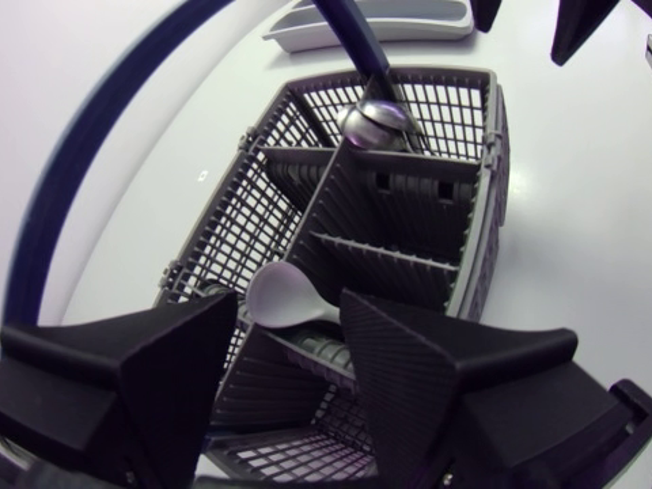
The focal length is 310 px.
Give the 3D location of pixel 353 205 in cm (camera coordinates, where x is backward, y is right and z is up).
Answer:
(-18.4, 1.7, 2.3)

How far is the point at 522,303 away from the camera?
18.2 cm

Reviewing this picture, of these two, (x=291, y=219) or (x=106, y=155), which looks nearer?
(x=291, y=219)

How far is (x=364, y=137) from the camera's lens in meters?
0.160

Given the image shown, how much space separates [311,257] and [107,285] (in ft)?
1.430

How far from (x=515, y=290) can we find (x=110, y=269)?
0.558 metres

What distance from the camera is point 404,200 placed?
0.588 feet

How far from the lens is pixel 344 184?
0.175 m

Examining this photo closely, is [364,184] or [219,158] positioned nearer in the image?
[364,184]

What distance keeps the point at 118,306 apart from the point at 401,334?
17.88 inches

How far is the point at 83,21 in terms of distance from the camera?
0.347m

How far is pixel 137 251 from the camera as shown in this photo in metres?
0.412

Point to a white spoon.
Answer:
(273, 288)

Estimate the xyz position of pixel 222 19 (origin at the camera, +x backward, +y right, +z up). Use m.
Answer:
(-0.623, -0.260, 0.596)

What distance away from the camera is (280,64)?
47.4 cm

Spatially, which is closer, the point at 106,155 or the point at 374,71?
the point at 374,71

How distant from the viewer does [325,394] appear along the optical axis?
0.660 ft

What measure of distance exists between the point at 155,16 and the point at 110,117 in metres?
0.713
